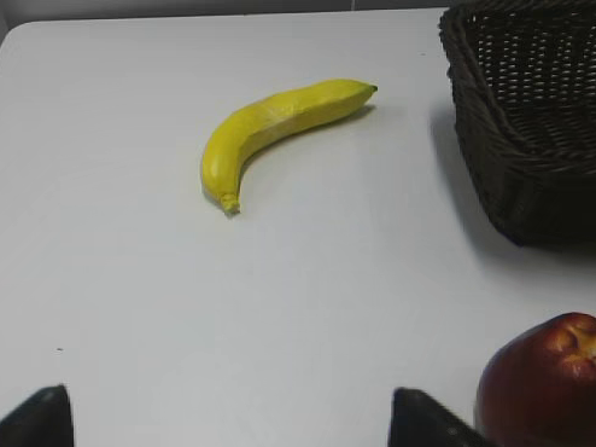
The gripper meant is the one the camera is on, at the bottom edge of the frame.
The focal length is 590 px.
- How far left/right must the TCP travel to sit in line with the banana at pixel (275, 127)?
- 46 mm right
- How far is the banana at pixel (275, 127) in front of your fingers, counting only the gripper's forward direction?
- Approximately 401 mm
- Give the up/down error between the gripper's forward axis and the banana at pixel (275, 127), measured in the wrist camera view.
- 6 mm up
